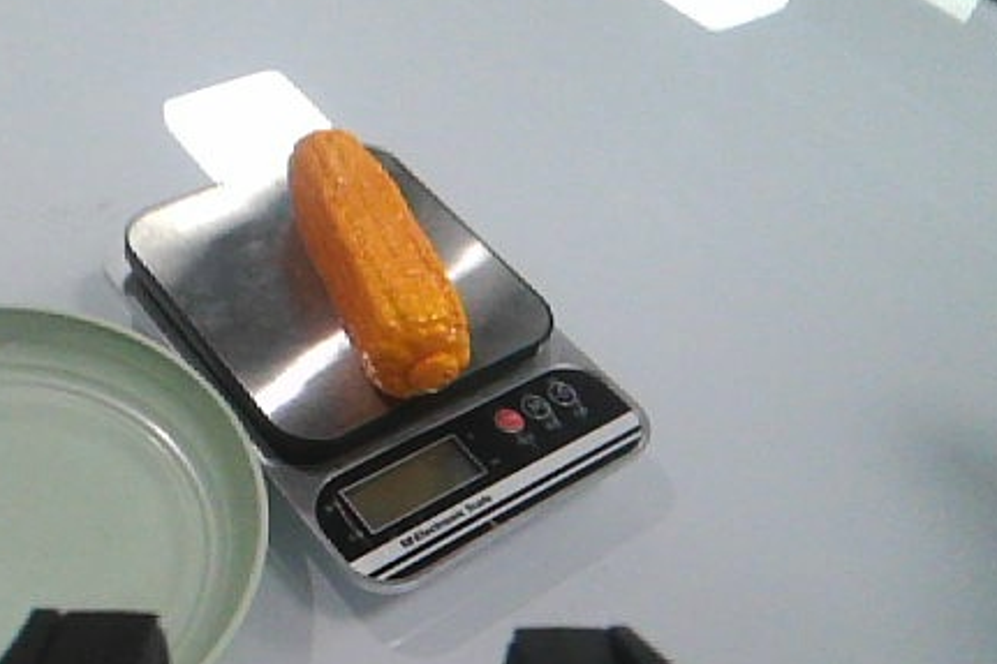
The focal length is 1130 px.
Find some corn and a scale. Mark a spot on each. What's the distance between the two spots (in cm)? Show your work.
Corn: pixel (399, 306), depth ≈ 40.0 cm
Scale: pixel (399, 482), depth ≈ 41.6 cm
Difference across the image ≈ 6.3 cm
Depth difference = 41.6 - 40.0 = 1.6 cm
Distance = sqrt(difference across the image^2 + depth difference^2) = sqrt(6.3^2 + 1.6^2) = 6.5 cm
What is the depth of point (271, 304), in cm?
44.8
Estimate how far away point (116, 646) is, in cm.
10.6
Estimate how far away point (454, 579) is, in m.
0.422
